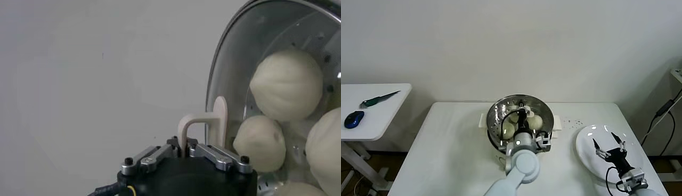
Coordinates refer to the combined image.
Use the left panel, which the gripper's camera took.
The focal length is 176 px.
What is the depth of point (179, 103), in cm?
48.3
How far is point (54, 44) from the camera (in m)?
0.46
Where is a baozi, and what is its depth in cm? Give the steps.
Location: (287, 84)
Edge pixels: (271, 119), (304, 53)
Apparent size = sqrt((304 - 271)^2 + (119 - 53)^2) = 74 px
True size: about 7.8 cm
Depth = focal length * true size / apparent size = 176 * 7.8 / 74 = 18.6 cm
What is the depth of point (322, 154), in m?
0.12
